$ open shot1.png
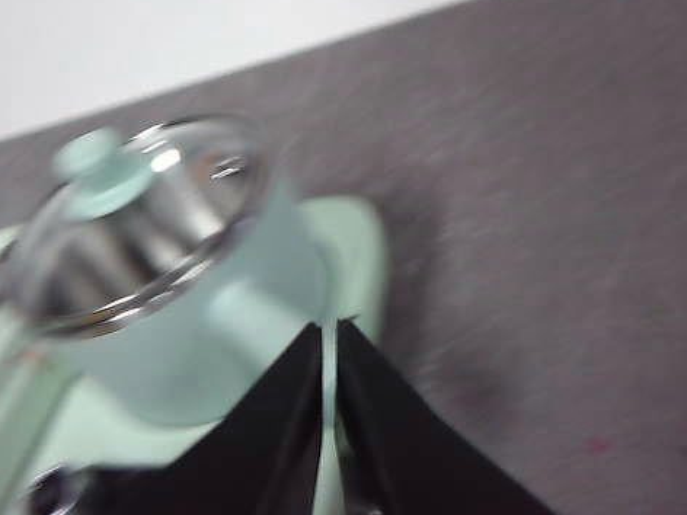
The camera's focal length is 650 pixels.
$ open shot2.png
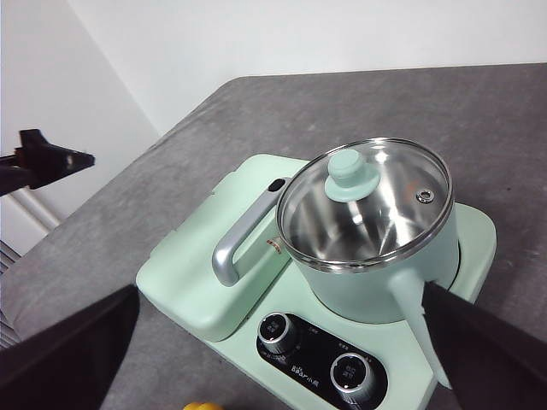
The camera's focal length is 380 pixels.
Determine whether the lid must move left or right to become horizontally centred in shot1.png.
Right
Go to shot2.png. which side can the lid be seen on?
Right
